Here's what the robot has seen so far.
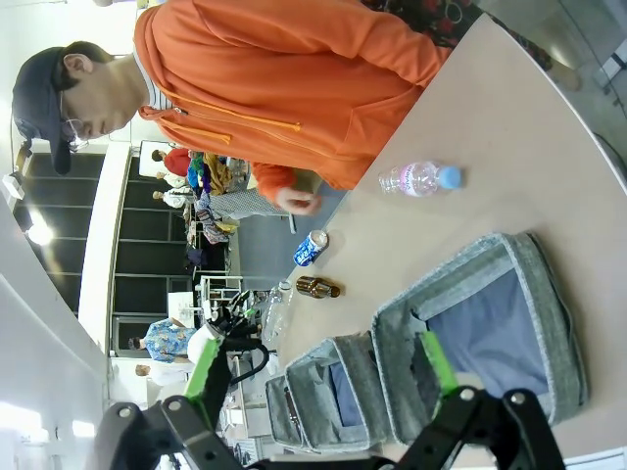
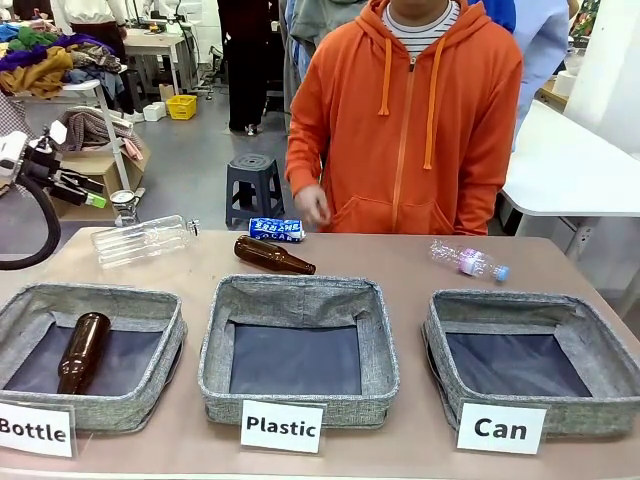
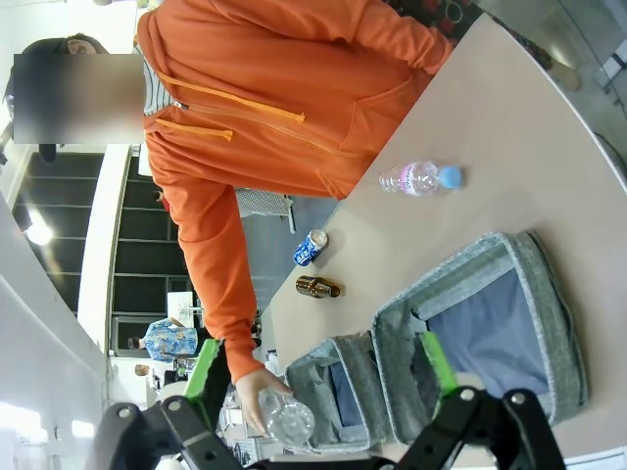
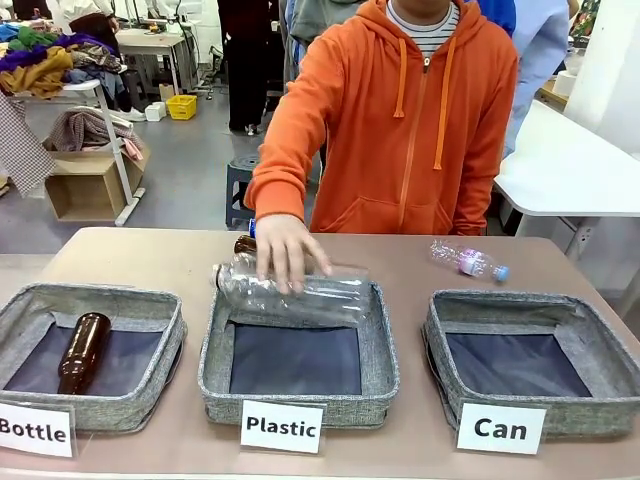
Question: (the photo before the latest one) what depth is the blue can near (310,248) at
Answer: Around 0.909 meters

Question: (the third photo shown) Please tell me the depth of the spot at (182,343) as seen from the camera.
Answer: Around 4.421 meters

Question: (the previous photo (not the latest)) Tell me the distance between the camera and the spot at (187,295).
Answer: Around 5.783 meters

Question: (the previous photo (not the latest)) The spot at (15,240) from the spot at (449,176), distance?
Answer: Around 3.155 meters

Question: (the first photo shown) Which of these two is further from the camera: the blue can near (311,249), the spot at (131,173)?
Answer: The spot at (131,173)

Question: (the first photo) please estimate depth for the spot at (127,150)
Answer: Around 7.251 meters

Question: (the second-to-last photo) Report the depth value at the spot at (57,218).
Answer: Around 5.760 meters

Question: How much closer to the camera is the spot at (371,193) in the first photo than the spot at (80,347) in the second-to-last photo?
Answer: 3.297 meters

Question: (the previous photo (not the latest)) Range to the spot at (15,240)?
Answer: Around 2.165 meters

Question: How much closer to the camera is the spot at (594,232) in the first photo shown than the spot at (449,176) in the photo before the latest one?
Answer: 0.179 meters

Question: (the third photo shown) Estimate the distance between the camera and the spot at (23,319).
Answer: Around 2.316 meters

